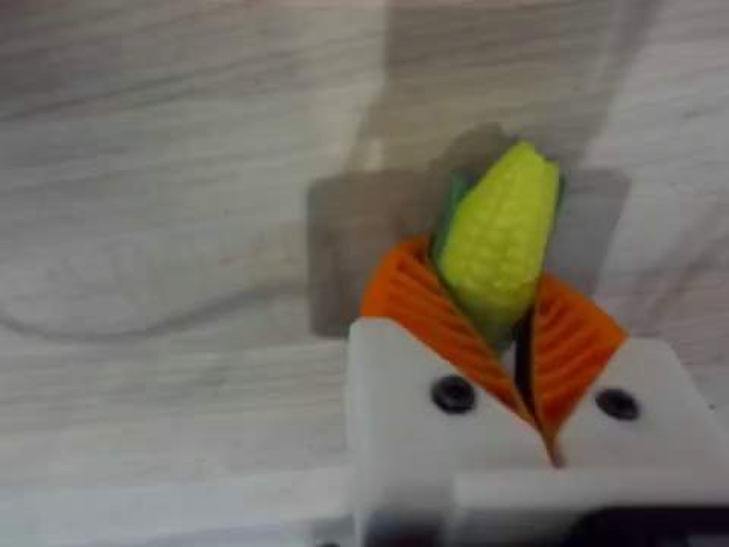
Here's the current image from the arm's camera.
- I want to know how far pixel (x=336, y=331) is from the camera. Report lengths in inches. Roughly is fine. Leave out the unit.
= 8
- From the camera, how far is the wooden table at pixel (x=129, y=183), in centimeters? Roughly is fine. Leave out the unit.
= 18
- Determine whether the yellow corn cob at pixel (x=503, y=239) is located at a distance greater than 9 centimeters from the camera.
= yes
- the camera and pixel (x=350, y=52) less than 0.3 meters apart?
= yes
